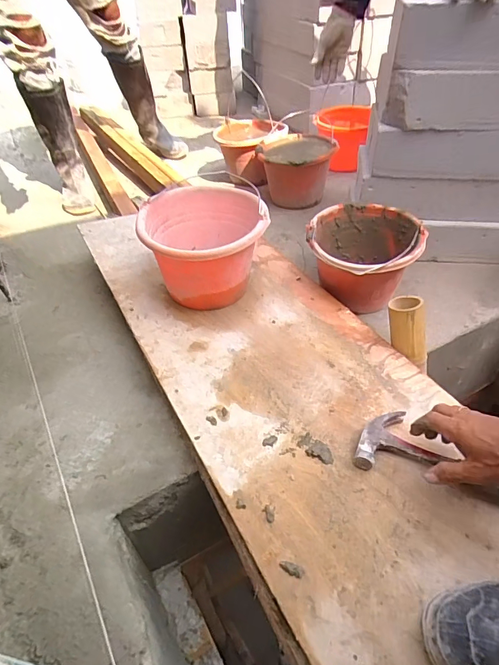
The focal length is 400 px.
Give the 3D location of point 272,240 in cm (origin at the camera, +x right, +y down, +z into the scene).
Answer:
(6.3, -25.2, 111.1)

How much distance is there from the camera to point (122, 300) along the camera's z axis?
787 millimetres

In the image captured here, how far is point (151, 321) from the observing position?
741 millimetres

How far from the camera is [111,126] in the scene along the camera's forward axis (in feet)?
5.749

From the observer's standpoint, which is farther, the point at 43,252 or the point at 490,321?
the point at 43,252

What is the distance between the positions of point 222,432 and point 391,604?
0.913 ft

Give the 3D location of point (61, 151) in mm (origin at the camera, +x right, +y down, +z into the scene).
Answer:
(-623, -601, 1339)

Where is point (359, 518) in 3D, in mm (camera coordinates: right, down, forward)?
(132, 223, 483)

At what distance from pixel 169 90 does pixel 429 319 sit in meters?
2.020

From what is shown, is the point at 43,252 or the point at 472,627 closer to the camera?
the point at 472,627

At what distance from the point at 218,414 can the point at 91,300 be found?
530 mm

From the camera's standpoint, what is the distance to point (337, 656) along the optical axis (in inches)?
15.29

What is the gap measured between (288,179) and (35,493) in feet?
3.280

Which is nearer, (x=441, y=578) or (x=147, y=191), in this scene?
(x=441, y=578)

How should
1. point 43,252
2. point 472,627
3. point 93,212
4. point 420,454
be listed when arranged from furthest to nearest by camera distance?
1. point 93,212
2. point 43,252
3. point 420,454
4. point 472,627

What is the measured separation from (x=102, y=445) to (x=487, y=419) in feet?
1.825

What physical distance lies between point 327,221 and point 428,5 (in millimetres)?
400

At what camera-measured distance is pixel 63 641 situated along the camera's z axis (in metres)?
0.468

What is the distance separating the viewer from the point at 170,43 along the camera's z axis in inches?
81.69

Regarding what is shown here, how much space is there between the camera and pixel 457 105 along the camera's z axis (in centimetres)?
76.2

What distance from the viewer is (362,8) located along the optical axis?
3.890 ft

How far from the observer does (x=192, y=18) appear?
6.626 feet

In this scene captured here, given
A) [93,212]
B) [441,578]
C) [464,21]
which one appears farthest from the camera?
[93,212]
